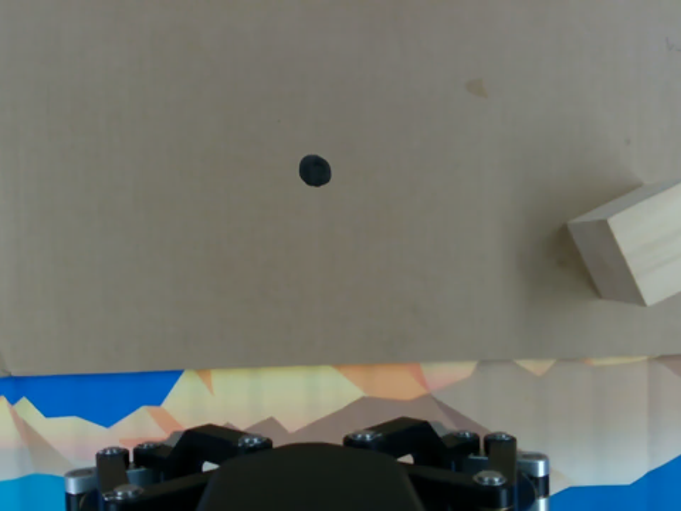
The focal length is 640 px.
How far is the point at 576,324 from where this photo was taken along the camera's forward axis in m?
0.452

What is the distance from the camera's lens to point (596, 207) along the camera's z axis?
1.484 ft

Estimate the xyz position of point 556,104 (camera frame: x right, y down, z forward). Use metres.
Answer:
(0.148, -0.104, 0.450)

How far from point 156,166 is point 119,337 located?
0.120m

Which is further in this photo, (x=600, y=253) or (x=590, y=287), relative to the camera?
(x=590, y=287)

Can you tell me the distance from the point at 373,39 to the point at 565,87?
13.5 centimetres

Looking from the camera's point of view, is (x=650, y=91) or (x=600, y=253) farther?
(x=650, y=91)

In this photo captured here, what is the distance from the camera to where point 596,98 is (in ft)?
1.481

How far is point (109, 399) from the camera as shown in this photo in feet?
1.431

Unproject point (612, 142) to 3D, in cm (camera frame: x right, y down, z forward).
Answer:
(18.6, -7.7, 45.2)

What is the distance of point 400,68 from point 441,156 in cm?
6.6

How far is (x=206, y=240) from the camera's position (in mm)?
437

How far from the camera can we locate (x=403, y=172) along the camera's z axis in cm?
44.4

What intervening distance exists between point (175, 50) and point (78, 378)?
234 millimetres

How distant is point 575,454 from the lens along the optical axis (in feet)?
1.489

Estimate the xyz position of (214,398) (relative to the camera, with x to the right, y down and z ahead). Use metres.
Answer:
(-0.087, 0.099, 0.440)

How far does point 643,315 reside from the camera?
0.455 meters

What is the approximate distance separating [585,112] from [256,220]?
9.36 inches

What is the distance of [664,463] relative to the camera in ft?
1.501

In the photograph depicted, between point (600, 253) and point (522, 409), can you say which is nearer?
point (600, 253)

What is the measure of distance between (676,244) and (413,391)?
7.38 inches
